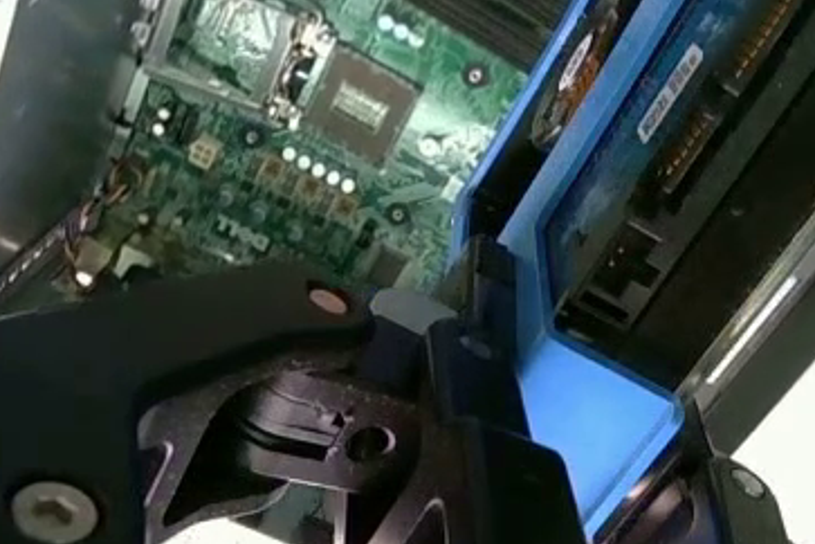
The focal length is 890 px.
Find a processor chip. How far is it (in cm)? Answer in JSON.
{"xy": [362, 104], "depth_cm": 39.4}
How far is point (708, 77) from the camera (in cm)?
12.1
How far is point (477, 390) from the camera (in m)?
0.11
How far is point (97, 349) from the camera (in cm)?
8.4
